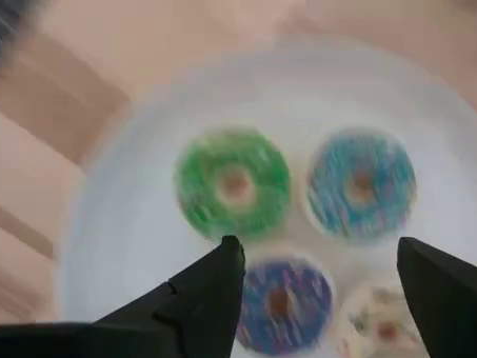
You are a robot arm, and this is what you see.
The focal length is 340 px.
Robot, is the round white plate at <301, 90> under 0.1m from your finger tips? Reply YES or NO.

YES

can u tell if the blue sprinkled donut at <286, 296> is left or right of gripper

Left

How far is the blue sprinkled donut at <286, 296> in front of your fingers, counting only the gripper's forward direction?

2.0cm

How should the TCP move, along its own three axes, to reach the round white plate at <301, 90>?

Left: 0.6cm, up: 4.5cm and forward: 4.8cm

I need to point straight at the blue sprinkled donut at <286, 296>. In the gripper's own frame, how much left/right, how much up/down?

Left: 1.2cm and down: 3.3cm

